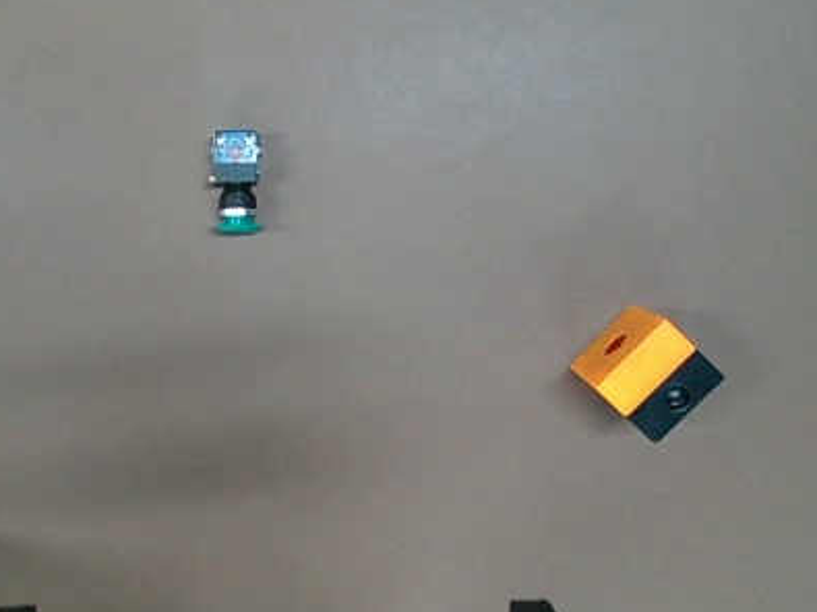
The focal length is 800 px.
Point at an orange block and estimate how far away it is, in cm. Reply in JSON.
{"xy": [642, 348], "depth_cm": 58.3}
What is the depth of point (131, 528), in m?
0.699
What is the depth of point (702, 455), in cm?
67.1
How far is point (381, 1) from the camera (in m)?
0.617
